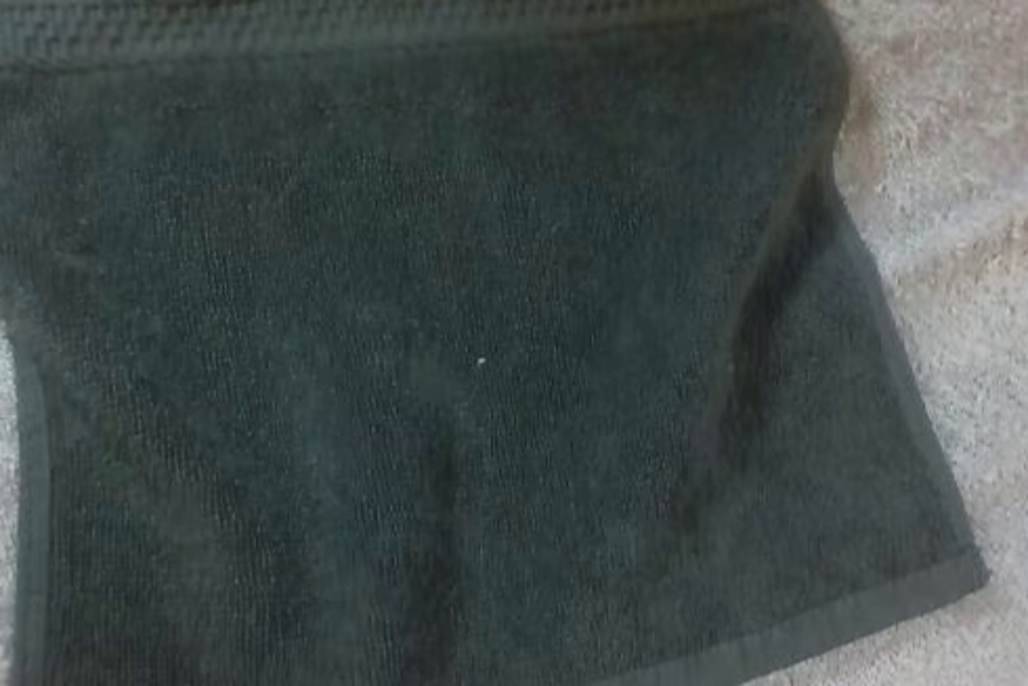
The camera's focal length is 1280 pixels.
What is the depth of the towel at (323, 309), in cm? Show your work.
True size ≈ 24.9 cm
Edge pixels: (13, 350), (859, 239)
Apparent size = sqrt((859 - 13)^2 + (350 - 239)^2) = 853 px
Distance from the camera = focal length * true size / apparent size = 1280 * 24.9 / 853 = 37.4 cm
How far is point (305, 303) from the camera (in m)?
0.358
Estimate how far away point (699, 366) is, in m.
0.377
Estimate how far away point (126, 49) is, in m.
0.369
